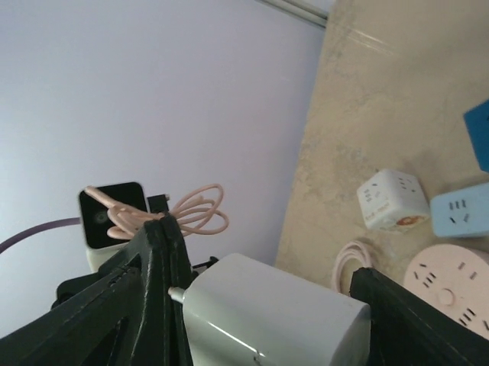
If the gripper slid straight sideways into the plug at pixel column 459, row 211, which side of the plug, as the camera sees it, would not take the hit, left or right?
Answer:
right
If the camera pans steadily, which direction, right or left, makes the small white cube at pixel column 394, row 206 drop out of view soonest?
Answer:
left
